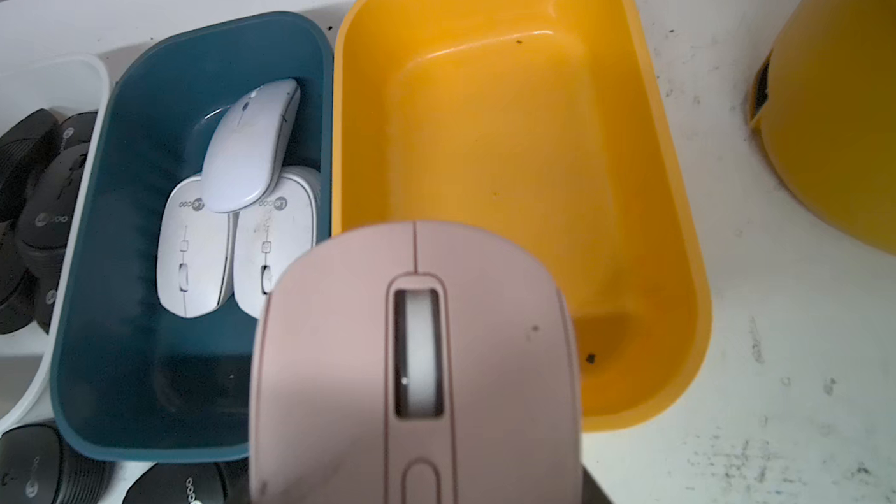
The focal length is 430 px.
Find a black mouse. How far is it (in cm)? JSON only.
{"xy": [41, 230], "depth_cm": 27.8}
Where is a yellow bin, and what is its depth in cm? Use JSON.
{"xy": [500, 126], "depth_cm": 28.4}
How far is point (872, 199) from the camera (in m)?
0.189
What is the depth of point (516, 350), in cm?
7.4
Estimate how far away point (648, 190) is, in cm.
21.1
